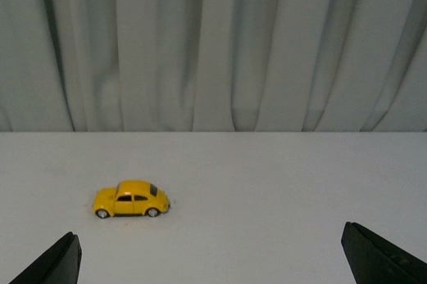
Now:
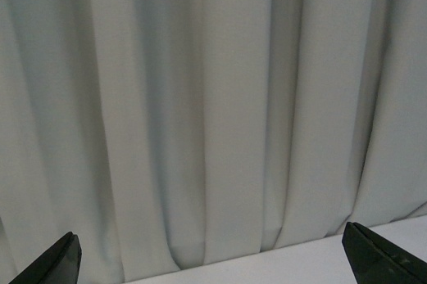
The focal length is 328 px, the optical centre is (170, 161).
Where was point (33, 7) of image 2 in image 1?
out of view
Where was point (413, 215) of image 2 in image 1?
out of view
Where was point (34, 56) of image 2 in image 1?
out of view
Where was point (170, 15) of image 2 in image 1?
out of view
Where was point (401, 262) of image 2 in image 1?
on the gripper
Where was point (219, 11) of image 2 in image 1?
out of view
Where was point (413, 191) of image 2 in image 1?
out of view
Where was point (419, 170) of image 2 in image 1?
out of view
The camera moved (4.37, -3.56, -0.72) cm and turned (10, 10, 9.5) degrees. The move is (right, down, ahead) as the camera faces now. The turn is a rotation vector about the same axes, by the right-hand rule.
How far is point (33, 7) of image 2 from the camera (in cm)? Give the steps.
In image 1: out of view, so can't triangulate
Estimated depth ≈ 32.3 cm
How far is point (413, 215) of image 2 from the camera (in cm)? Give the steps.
In image 1: out of view, so can't triangulate
Estimated depth ≈ 60.4 cm
